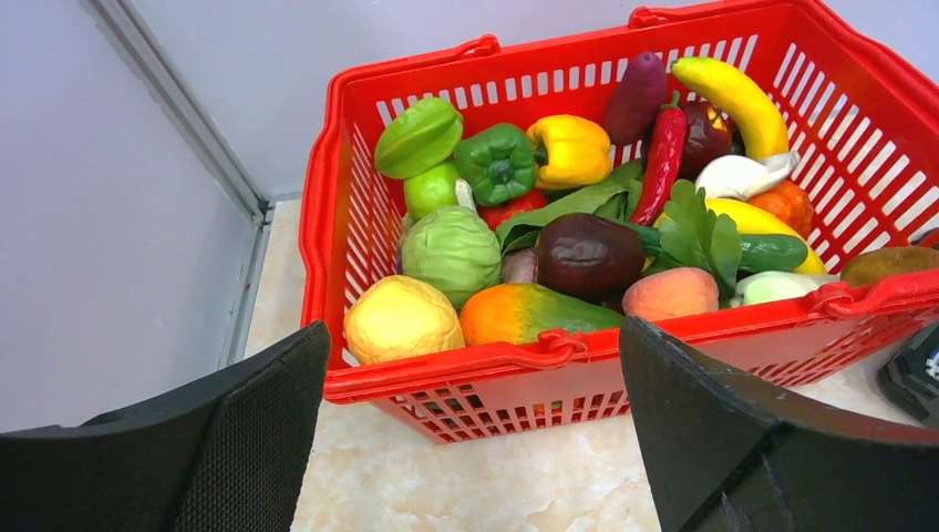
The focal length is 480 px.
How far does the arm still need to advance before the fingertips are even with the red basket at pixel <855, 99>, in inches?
Looks like 10.4 in.
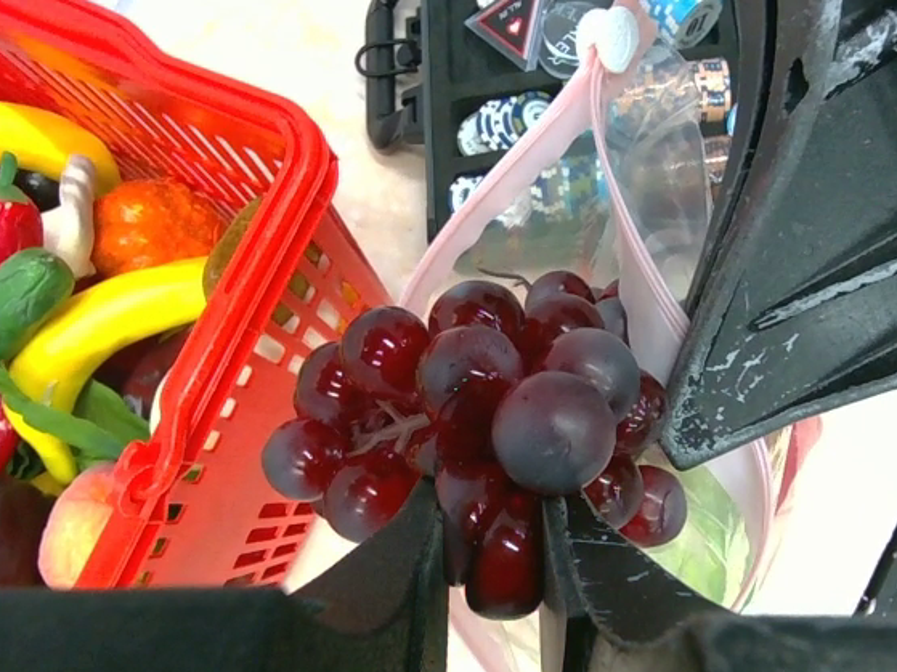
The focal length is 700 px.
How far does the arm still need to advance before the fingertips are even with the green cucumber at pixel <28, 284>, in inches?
Looks like 6.0 in.
